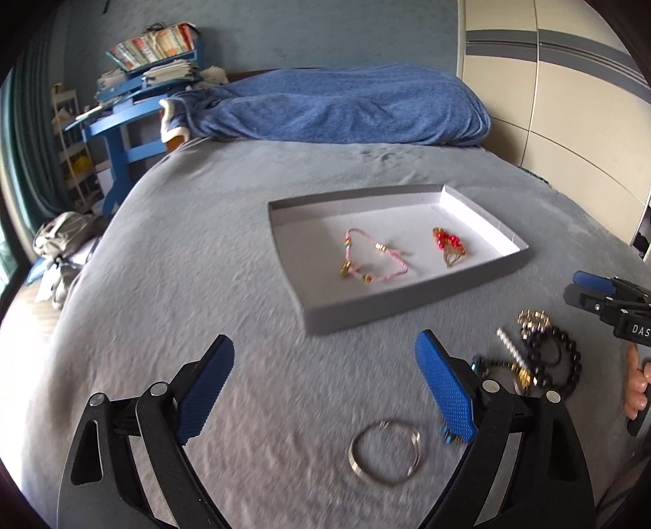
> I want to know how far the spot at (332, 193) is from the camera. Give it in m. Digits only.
0.328
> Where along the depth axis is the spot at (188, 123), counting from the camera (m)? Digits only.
0.704
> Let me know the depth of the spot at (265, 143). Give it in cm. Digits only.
76.3
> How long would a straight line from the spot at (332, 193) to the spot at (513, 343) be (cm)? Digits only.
28.3
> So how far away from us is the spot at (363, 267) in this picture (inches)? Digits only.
10.3
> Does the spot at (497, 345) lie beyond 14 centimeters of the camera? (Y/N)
Y
